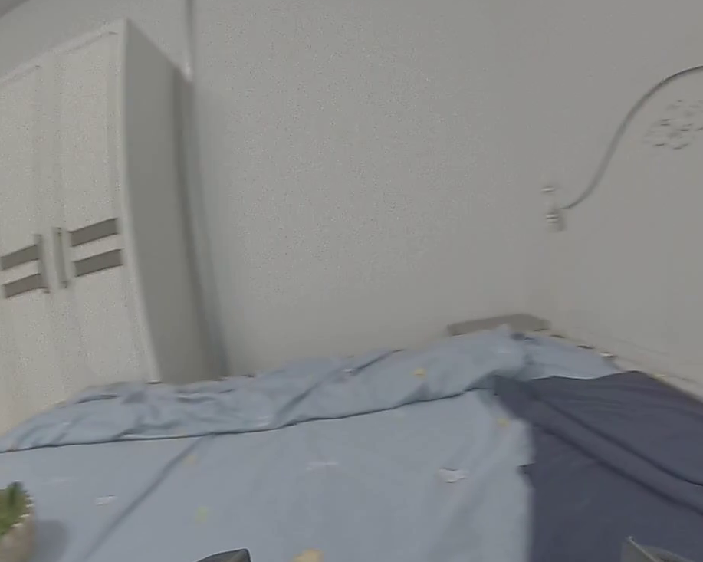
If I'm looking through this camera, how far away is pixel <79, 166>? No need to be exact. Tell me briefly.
Maybe 148 centimeters.
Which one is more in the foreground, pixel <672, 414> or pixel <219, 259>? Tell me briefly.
Pixel <672, 414>, by the look of it.
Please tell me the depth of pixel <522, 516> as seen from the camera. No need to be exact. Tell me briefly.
Pixel <522, 516> sits about 38 centimeters away.
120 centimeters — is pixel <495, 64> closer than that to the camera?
no
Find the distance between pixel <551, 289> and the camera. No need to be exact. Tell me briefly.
It's about 137 centimeters away.
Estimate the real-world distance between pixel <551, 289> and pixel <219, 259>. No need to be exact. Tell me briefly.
About 152 centimeters.
